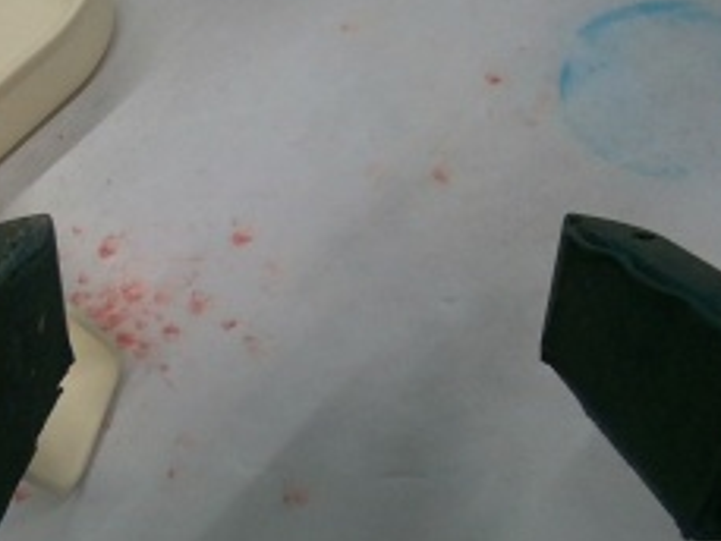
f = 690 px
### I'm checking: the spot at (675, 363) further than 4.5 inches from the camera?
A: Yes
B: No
B

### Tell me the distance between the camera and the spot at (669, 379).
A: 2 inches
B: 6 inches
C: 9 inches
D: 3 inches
D

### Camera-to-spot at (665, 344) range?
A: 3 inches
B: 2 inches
A

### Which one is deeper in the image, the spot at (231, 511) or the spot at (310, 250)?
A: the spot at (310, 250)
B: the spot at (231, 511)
A

